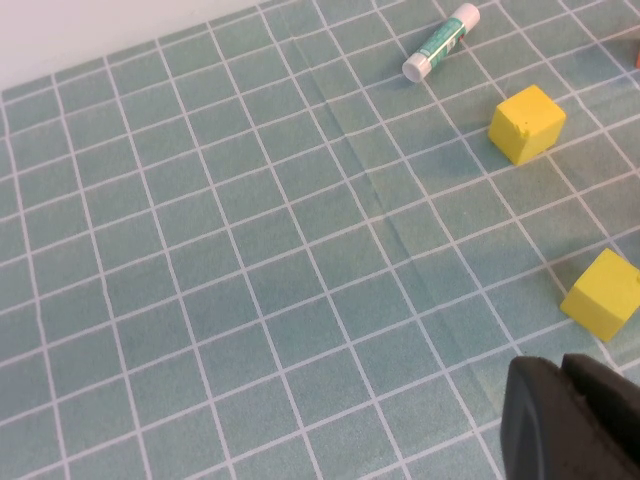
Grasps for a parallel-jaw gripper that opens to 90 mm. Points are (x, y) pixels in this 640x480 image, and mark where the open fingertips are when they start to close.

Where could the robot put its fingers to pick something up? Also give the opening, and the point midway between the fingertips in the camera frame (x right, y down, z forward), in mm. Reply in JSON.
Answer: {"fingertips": [[479, 162], [565, 108]], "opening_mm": 84, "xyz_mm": [152, -84, 461]}

